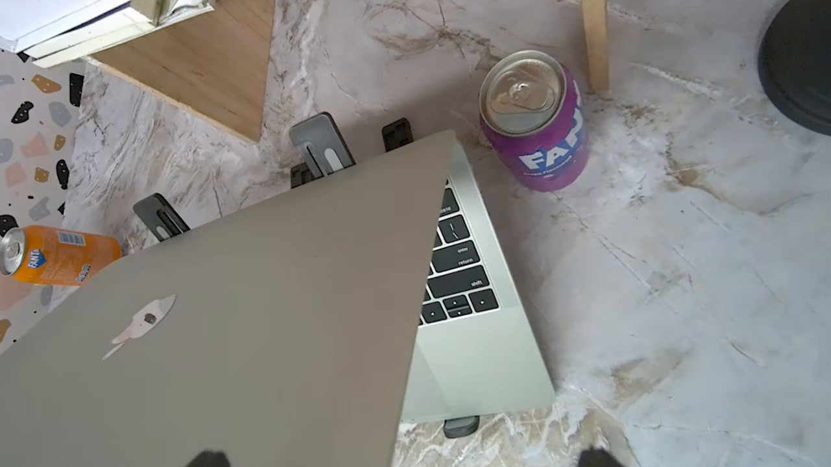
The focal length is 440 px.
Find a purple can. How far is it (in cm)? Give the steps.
Location: (529, 92)
Edge pixels: (483, 130), (581, 112)
Size in the image = √((581 - 483)² + (130 - 112)²) = 100 px
Real size ≈ 6.1 cm
Distance from the camera = focal length · real size / size in the image = 440 · 6.1 / 100 = 26.8 cm
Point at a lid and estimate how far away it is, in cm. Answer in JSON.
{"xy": [15, 238], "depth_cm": 51.1}
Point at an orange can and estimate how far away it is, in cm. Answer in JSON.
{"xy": [49, 257], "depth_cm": 51.6}
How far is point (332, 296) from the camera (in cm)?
15.4
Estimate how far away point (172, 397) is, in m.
0.15
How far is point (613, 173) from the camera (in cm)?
35.3
